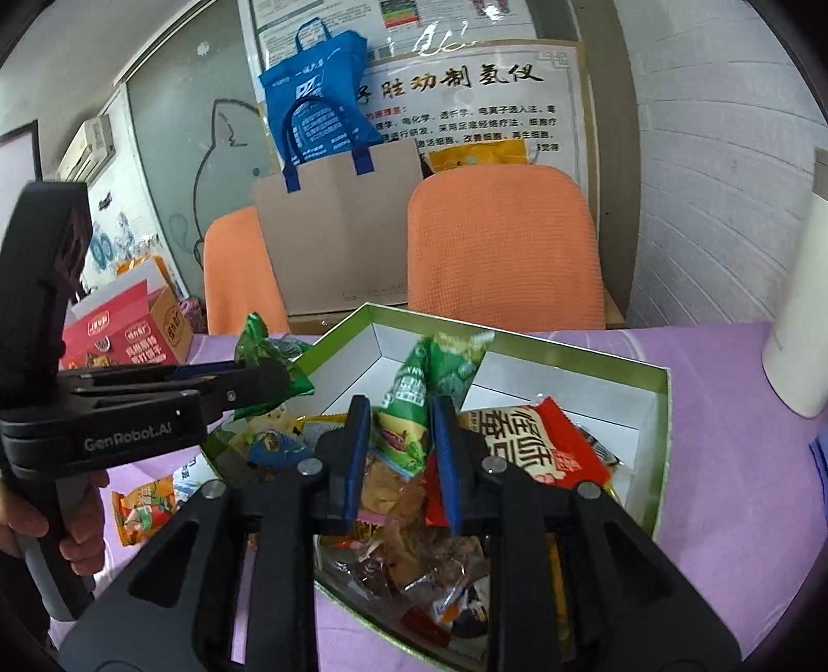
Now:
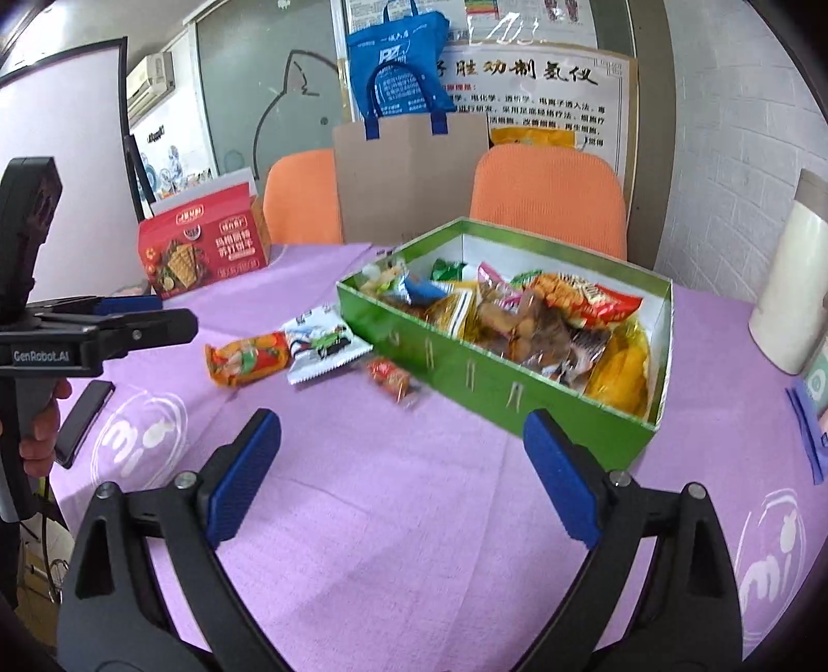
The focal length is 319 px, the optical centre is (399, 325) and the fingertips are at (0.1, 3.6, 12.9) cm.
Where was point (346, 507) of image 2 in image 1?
out of view
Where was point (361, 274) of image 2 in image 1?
[221, 429]
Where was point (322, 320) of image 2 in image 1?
[202, 474]
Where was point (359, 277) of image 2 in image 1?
[221, 433]
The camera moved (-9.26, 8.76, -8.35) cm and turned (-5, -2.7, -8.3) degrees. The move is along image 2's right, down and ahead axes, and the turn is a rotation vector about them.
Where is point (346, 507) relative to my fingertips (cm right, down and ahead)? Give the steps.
Same point in image 1: out of view, so can't triangulate
Depth by eye ≈ 18.4 cm
Right of the camera ≈ -3.5 cm
Down from the camera ≈ 12.1 cm
Offset = (right, down, depth) - fingertips = (-3.5, 12.1, 18.4) - (0.1, 3.6, 12.9) = (-3.6, 8.5, 5.5) cm
If I closed now, would that point be between the fingertips? no
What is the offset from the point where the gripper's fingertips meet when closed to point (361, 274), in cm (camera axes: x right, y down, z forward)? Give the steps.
Same point in image 1: (221, 429)
Lens distortion: too large to triangulate
Depth by eye ≈ 29.5 cm
Right of the camera = (x - centre x) × depth / focal length = (361 - 399) × 29.5 / 319 = -3.5 cm
Down from the camera = (y - centre y) × depth / focal length = (274 - 325) × 29.5 / 319 = -4.7 cm
Offset = (right, down, depth) - fingertips = (-3.5, -4.7, 29.5) - (0.1, 3.6, 12.9) = (-3.6, -8.3, 16.6) cm
If I closed now, would that point be between the fingertips? no
